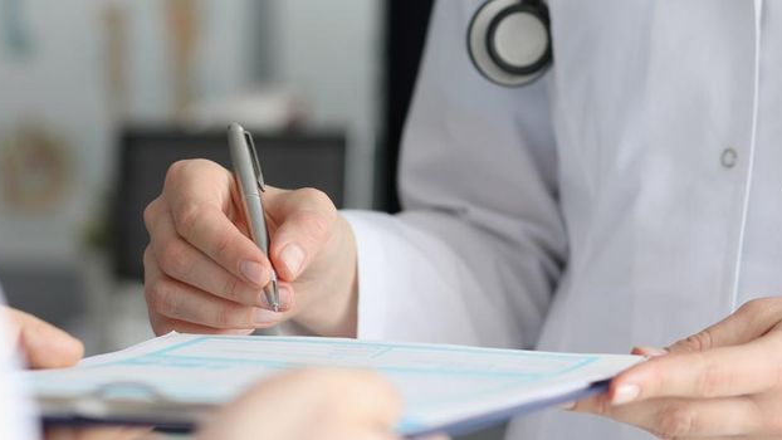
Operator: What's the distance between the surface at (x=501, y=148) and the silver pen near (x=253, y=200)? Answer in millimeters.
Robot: 305 mm
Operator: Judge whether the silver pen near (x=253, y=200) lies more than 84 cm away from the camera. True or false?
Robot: true
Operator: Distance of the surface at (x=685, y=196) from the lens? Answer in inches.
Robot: 50.3 in
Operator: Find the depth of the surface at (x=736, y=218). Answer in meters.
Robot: 1.252 m
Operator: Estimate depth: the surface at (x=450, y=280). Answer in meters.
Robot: 1.353 m
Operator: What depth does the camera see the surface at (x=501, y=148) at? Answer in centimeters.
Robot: 141.6 cm
